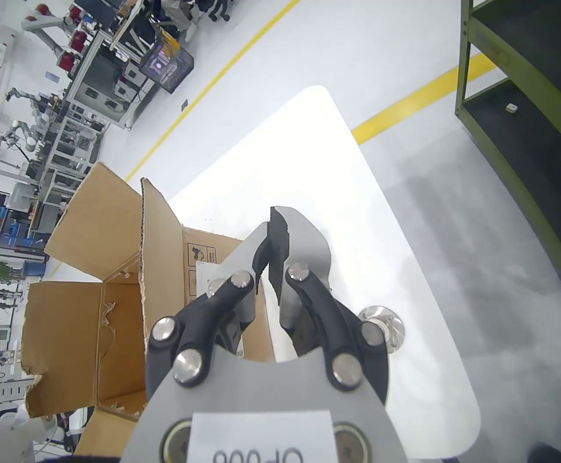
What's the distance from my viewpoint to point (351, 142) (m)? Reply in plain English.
The camera sees point (351, 142) at a depth of 0.337 m.
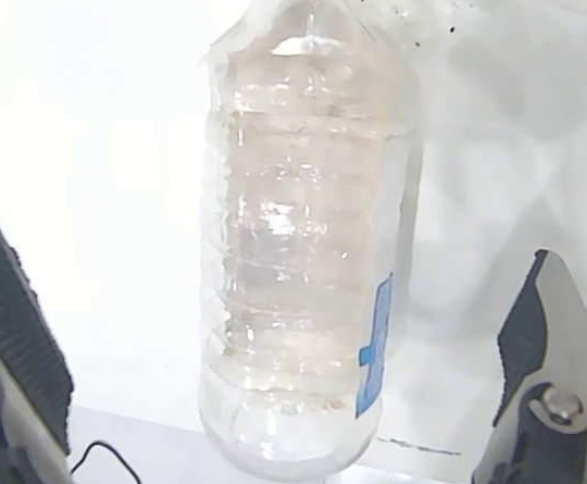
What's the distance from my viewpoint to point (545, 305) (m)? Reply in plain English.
The camera sees point (545, 305) at a depth of 0.109 m.
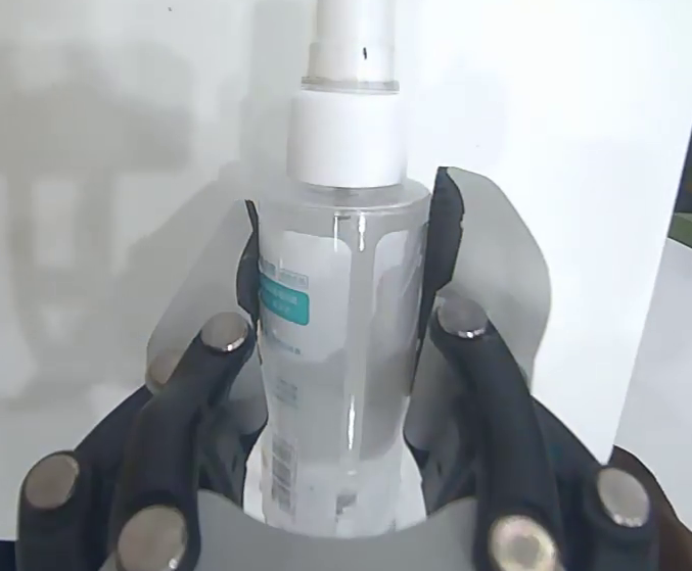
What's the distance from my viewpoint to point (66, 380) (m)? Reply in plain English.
The camera sees point (66, 380) at a depth of 0.181 m.
